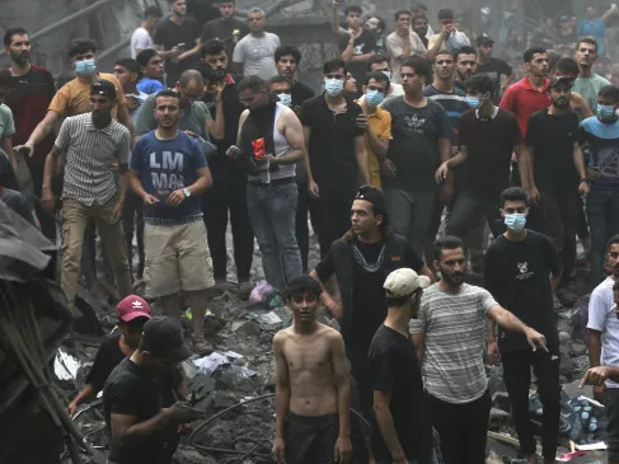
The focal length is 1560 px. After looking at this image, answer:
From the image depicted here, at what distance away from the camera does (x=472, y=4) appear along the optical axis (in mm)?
32997

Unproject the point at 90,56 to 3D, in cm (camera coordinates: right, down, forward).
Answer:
(-178, -143, 1285)

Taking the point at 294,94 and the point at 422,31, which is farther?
the point at 422,31

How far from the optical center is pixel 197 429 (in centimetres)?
1131

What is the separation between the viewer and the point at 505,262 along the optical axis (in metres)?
10.6

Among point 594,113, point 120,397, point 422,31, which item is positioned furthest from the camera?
point 422,31

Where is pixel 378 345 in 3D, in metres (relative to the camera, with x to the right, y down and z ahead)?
(0.39, 0.65, 8.92)

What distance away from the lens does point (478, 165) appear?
44.7 feet

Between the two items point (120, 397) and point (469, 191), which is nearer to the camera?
point (120, 397)

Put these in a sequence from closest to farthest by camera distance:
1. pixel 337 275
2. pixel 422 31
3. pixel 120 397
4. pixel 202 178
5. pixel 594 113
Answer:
pixel 120 397, pixel 337 275, pixel 202 178, pixel 594 113, pixel 422 31

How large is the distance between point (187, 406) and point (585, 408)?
466 cm

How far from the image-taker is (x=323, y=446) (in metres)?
9.13

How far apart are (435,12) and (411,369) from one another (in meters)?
25.9

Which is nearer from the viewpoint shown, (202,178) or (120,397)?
(120,397)

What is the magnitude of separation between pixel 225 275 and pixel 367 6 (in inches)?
712

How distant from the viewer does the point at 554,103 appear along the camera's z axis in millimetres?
13786

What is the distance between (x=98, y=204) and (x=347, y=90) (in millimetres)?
2680

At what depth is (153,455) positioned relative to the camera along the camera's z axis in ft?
27.4

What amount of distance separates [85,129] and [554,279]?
3868 millimetres

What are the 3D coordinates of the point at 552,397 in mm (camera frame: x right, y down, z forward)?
(1651, 1126, 10526)

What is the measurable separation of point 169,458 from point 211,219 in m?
5.70

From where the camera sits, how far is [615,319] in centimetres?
1001

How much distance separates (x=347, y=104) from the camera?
13.5 metres
